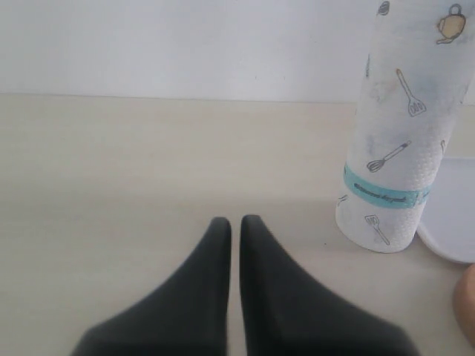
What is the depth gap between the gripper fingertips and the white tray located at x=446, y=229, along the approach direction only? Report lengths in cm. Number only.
24.7
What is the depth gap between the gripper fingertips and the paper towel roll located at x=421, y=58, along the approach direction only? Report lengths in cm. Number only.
17.8
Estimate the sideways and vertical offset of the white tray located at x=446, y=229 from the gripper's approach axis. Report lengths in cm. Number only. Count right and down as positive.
+22.5, +13.7
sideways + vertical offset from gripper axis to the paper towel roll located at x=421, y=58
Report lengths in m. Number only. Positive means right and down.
+0.134, -0.047
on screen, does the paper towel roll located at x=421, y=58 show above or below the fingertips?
above
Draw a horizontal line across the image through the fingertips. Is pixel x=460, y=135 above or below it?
above
